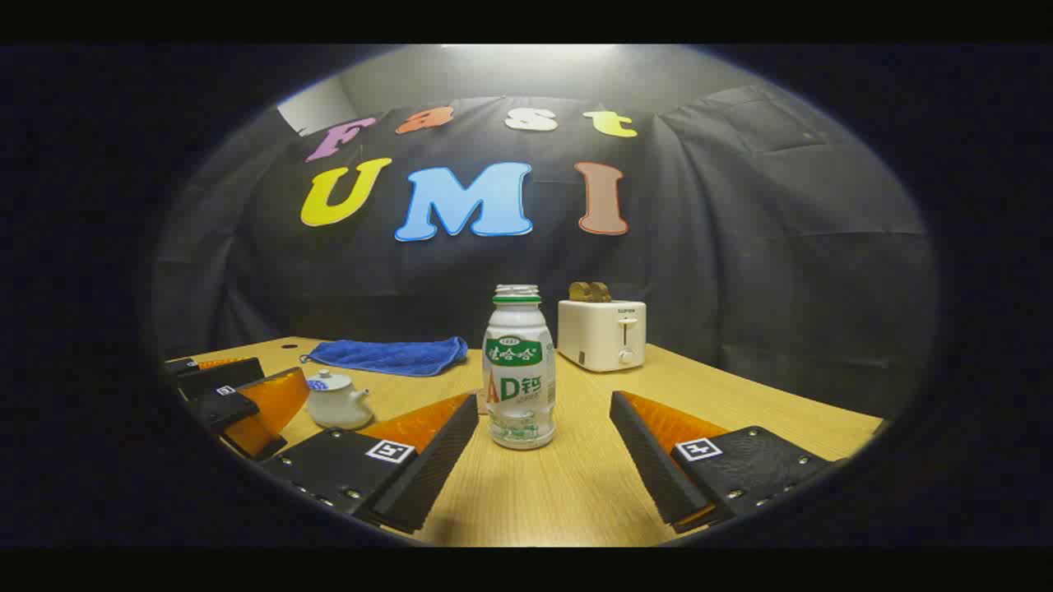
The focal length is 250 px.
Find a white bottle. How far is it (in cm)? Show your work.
Location: (517, 342)
Opposite edges: (482, 366), (555, 367)
Size in the image = √((555 − 482)² + (367 − 366)²) = 73 px
Actual size ≈ 6.0 cm
Distance = focal length × actual size / size in the image = 250 × 6.0 / 73 = 20.5 cm
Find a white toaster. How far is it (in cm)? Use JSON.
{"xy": [601, 338], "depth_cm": 41.6}
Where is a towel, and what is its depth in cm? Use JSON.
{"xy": [389, 358], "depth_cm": 40.0}
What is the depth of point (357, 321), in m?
0.558
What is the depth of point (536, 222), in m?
0.575
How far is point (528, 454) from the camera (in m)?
0.190
